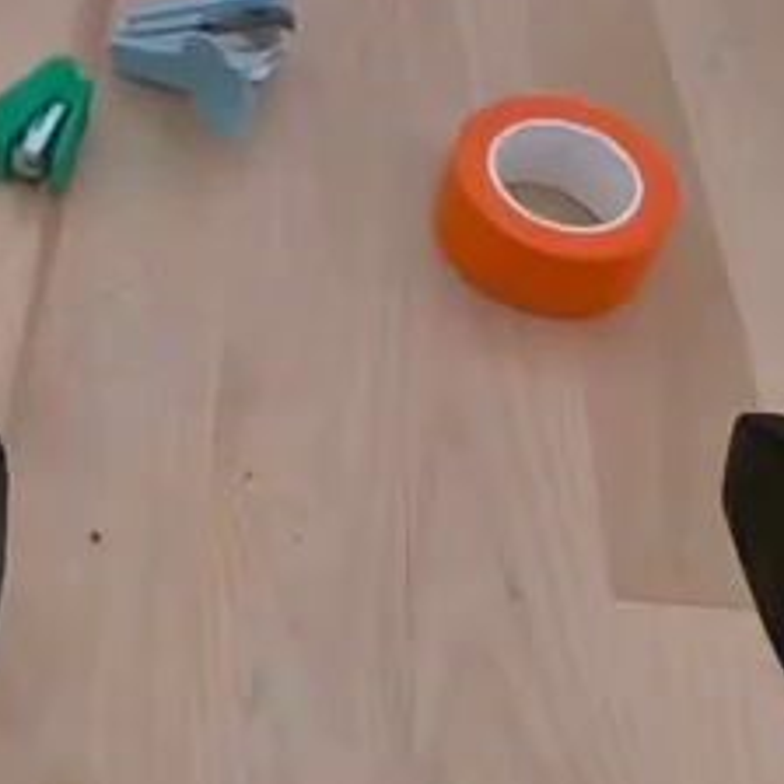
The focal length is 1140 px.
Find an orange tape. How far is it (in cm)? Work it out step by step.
Pixel: (558, 267)
Opposite edges: (453, 155), (653, 256)
Apparent size = √((653 - 453)² + (256 - 155)²) = 224 px
True size ≈ 5.8 cm
Distance from the camera = focal length · true size / apparent size = 1140 · 5.8 / 224 = 29.5 cm
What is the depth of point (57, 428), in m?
0.267
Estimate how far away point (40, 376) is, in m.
0.276
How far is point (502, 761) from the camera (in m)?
0.228
